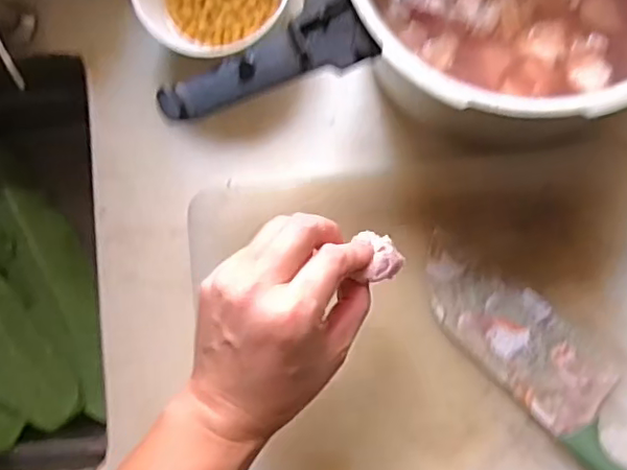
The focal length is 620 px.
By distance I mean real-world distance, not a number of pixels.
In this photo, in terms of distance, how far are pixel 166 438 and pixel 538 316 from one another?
0.917ft

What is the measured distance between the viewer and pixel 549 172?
0.466 meters

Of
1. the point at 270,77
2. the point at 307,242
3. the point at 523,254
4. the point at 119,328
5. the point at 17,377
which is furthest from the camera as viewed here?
the point at 17,377

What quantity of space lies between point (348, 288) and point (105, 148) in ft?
0.953

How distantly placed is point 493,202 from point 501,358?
11.9 centimetres

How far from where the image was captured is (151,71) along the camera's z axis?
540 millimetres

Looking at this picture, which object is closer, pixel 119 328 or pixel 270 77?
pixel 270 77

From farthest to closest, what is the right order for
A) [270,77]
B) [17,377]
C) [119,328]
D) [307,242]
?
[17,377] > [119,328] > [270,77] > [307,242]

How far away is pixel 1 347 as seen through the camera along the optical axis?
0.661 m

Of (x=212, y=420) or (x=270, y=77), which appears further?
(x=270, y=77)

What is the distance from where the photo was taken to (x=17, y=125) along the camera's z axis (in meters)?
0.718

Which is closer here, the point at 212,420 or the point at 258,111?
the point at 212,420

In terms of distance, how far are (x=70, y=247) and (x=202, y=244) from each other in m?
0.258

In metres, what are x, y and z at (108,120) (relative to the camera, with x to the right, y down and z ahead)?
(-0.178, -0.099, 0.552)

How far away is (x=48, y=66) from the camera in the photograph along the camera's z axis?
72.4 centimetres

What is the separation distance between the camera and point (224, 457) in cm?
33.0

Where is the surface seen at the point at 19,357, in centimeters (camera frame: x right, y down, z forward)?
(-30.4, 12.8, 65.9)

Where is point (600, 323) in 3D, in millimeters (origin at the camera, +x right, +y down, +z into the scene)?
(215, 66, 452)

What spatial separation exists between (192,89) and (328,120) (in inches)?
6.20

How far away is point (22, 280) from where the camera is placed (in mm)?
675

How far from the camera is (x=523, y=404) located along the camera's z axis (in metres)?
0.449

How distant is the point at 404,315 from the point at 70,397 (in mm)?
380

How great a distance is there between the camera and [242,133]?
0.530 metres
